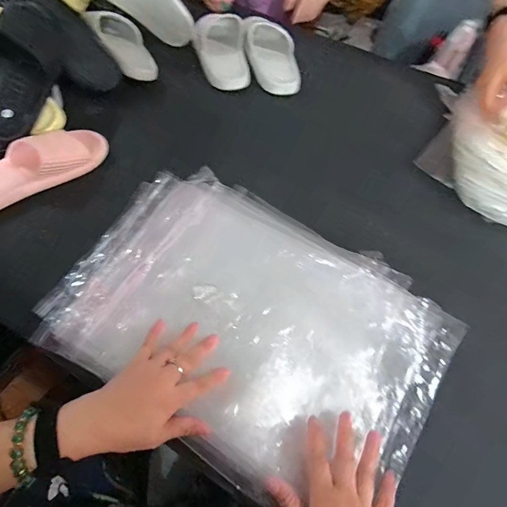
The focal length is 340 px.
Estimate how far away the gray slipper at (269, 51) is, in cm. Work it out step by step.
Opposite edges: (262, 17), (279, 96)
Real size across the line of sight ≈ 18.7 cm
Size in pixels = √((279 - 262)² + (96 - 17)²) = 81 px
Distance from the camera = focal length × real size / size in pixels = 340 × 18.7 / 81 = 78.5 cm
